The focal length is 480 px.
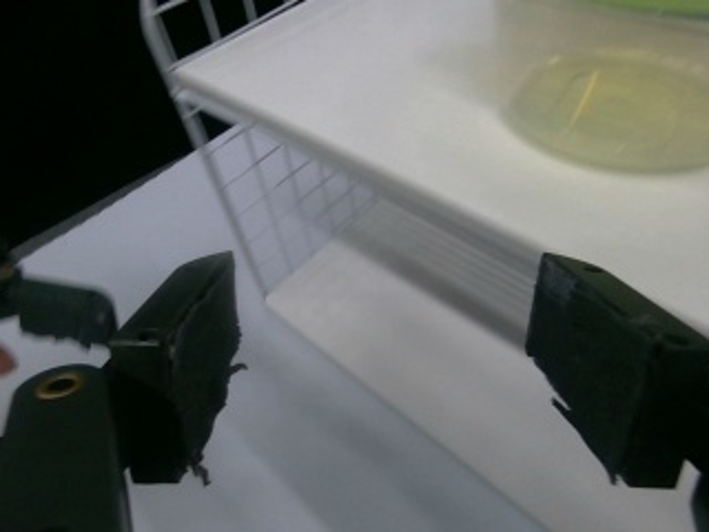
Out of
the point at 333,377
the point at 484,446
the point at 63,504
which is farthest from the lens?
the point at 333,377

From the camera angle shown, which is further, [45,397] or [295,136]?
[295,136]

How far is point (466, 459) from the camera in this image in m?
0.28

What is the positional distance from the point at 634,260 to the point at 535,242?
0.03 m

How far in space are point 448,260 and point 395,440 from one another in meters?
0.14

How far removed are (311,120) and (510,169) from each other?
0.08 meters

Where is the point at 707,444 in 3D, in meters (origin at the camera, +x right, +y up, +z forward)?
(0.048, -0.024, 0.067)

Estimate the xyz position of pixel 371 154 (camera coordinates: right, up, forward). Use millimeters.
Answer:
(6, 39, 170)

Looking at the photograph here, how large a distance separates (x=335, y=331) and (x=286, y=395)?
56 millimetres

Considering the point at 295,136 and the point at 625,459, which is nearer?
the point at 625,459

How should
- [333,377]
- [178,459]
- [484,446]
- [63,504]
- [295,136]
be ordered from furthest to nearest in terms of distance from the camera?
1. [333,377]
2. [484,446]
3. [295,136]
4. [178,459]
5. [63,504]

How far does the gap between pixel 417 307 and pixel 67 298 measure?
0.767 feet

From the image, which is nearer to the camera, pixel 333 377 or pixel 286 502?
pixel 286 502

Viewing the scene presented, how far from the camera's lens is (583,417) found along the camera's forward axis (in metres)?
0.08

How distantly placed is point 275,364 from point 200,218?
183 mm

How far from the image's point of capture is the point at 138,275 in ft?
1.36

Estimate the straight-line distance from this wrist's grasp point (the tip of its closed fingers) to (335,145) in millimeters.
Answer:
82

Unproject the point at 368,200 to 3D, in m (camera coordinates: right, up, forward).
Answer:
(0.012, 0.058, 0.427)

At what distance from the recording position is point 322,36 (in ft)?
0.78

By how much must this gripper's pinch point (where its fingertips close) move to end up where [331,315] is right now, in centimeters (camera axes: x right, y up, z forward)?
(-2.2, -3.0, 24.1)

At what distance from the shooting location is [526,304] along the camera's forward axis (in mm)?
342

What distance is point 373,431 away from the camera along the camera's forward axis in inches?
12.12

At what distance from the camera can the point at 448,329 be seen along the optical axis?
0.34m

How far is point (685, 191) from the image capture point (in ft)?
0.49

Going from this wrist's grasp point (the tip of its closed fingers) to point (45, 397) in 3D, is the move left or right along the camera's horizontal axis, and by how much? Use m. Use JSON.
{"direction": "left", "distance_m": 0.045}

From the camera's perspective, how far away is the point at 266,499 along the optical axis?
0.29 m

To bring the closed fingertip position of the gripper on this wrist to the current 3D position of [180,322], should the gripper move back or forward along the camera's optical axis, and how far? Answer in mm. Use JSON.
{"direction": "back", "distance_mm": 42}
